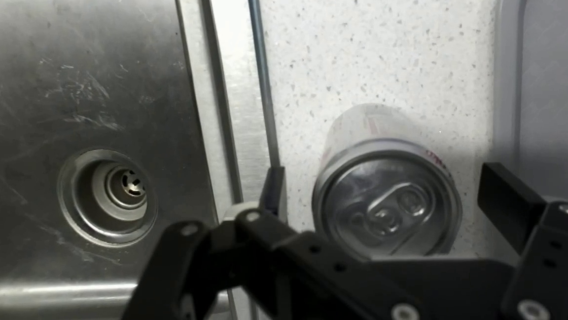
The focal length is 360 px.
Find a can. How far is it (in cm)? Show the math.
Location: (385, 194)
Opposite edges: (315, 185), (451, 175)
Size in the image = sqrt((451 - 315)^2 + (185 - 175)^2) = 136 px
True size ≈ 5.2 cm
Depth = focal length * true size / size in the image = 360 * 5.2 / 136 = 13.8 cm
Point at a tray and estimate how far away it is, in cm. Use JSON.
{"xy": [560, 62], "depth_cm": 21.5}
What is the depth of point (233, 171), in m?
0.24
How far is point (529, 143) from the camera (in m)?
0.23
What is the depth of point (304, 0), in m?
0.22
